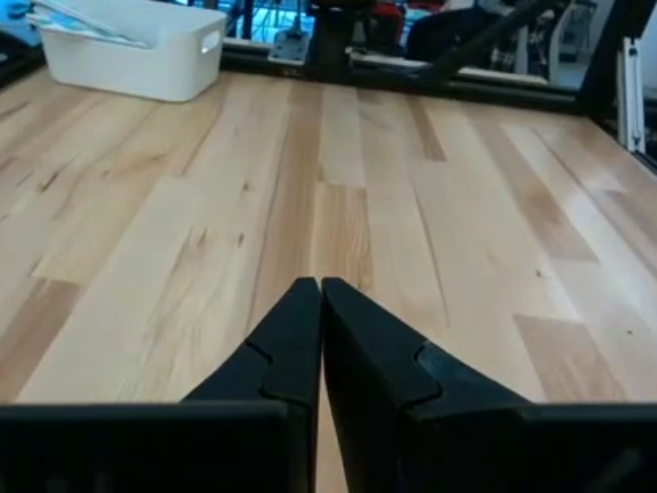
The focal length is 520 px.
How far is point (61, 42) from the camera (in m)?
0.582
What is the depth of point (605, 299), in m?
0.352
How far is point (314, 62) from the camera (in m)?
0.704
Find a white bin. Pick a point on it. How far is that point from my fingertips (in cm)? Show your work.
Where the fingertips would meet: pixel (320, 302), depth ≈ 11.0 cm
White bin: pixel (163, 72), depth ≈ 57.1 cm
Forward = object depth - fingertip depth = 57.1 - 11.0 = 46.1 cm
Right of the fingertips ≈ -13.1 cm
Down from the fingertips ≈ -17.4 cm
Distance = √(forward² + right² + down²) = √(46.1² + (-13.1)² + (-17.4)²) = 51.0 cm
